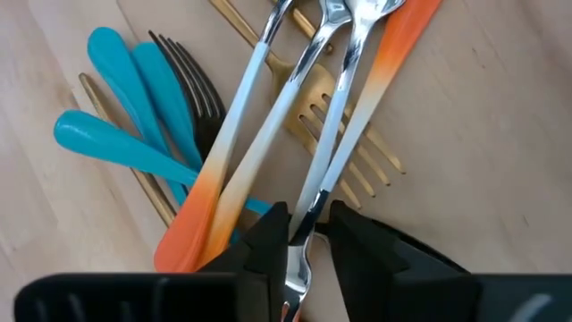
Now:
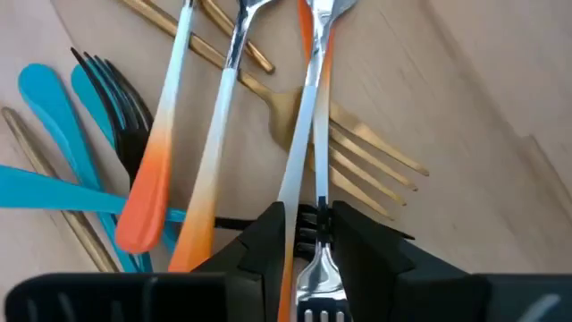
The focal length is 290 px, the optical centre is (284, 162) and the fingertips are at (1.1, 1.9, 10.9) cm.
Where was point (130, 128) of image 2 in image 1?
[205, 115]
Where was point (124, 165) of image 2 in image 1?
[196, 144]
